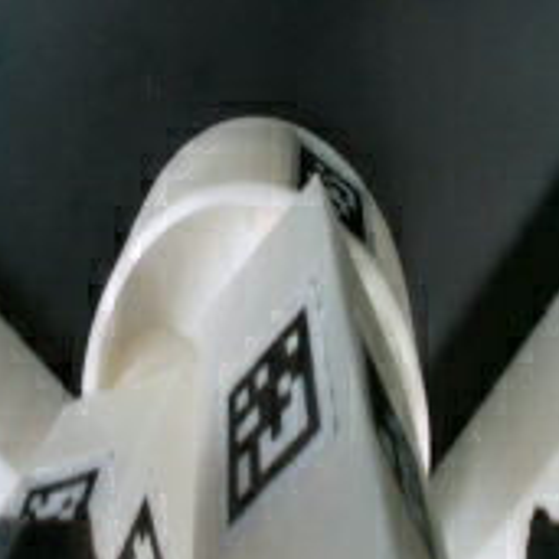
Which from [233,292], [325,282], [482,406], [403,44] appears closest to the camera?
[325,282]

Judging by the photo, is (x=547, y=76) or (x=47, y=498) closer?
(x=47, y=498)

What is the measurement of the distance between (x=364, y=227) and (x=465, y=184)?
3.7 centimetres

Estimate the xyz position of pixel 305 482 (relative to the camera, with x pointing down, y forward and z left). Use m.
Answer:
(0.018, 0.083, -0.004)

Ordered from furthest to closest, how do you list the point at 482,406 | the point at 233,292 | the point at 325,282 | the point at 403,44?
the point at 482,406, the point at 403,44, the point at 233,292, the point at 325,282

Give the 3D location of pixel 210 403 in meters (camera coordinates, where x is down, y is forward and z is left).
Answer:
(0.015, 0.111, 0.015)

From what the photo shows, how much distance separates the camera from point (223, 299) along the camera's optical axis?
0.12 m

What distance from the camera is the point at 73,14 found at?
0.15 meters

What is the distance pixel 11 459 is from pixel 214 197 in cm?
8.4

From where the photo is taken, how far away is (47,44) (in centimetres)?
15.2

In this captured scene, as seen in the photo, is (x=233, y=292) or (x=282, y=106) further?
(x=282, y=106)

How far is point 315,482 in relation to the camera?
0.268 ft

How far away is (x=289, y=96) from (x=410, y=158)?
3.8 cm

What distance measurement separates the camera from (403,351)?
139 millimetres

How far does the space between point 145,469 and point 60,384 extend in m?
0.07

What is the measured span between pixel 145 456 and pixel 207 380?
0.090ft

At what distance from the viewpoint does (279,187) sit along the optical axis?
0.13m

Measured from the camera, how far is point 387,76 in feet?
0.49

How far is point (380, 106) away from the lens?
0.15 meters

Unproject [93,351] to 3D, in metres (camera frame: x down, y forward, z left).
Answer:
(0.012, 0.148, 0.053)

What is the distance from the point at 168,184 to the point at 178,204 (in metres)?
0.02

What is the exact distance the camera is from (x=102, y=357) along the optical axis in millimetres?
149
